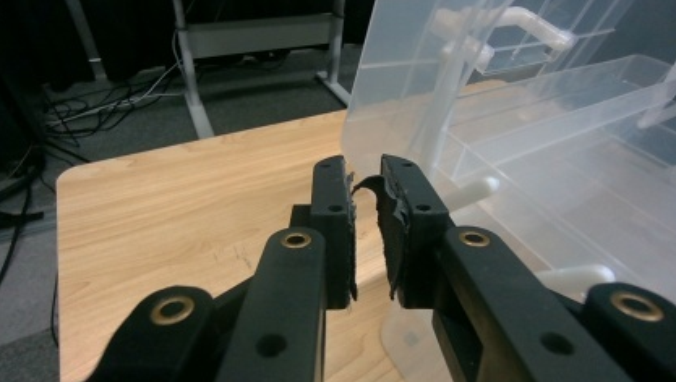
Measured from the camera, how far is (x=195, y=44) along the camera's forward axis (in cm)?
155.7

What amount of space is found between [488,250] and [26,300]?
1283 mm

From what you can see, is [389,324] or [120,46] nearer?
[389,324]

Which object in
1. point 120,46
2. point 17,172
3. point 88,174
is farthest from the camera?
point 120,46

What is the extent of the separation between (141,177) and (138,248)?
111 mm

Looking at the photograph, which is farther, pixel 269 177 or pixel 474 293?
pixel 269 177

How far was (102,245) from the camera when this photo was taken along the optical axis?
1.143ft

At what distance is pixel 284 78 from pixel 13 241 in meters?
1.46

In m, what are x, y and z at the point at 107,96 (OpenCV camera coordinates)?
(-1.137, -0.468, 1.721)

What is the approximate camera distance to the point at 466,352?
68 mm

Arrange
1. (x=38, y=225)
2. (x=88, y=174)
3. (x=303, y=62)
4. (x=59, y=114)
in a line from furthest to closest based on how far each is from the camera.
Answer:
(x=303, y=62) → (x=59, y=114) → (x=38, y=225) → (x=88, y=174)

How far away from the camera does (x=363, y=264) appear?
1.190 feet

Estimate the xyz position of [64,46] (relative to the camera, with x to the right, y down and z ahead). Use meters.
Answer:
(-1.297, -0.687, 1.648)

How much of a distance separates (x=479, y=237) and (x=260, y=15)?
215.3 cm

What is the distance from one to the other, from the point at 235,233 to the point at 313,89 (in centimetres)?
174.3

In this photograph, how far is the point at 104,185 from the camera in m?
0.41

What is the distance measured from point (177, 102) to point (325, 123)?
1.48 metres

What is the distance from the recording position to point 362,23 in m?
2.45

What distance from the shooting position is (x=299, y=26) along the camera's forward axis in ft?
5.79

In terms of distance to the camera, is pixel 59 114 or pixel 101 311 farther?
pixel 59 114

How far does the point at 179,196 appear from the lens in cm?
40.7

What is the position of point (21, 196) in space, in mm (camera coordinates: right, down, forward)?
(-1095, 20, 1205)

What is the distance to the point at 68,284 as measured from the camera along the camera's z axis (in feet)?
1.03
